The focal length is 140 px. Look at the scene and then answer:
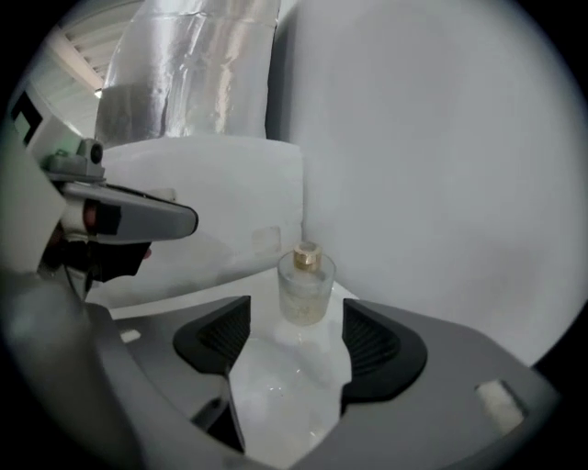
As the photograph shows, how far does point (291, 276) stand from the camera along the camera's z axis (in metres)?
0.137

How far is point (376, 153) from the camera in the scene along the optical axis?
0.148 m

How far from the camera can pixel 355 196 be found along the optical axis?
0.188 m

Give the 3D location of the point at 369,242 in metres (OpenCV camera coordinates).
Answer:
(0.105, 0.015, 0.181)

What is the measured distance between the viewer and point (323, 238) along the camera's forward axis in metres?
0.257

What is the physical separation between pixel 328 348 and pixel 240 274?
0.620 ft

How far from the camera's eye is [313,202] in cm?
26.2

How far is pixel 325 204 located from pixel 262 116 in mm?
224

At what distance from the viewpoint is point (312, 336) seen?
0.139m

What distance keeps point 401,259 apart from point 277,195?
214 millimetres

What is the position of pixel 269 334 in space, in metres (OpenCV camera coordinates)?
(-0.030, 0.121, 0.141)

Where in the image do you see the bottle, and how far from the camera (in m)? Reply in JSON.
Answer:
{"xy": [305, 289], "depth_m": 0.136}

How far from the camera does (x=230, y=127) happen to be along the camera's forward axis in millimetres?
208

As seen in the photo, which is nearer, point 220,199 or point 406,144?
point 406,144

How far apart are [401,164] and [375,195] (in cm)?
5.0

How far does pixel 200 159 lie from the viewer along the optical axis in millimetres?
162

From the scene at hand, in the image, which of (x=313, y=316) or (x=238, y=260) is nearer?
(x=313, y=316)
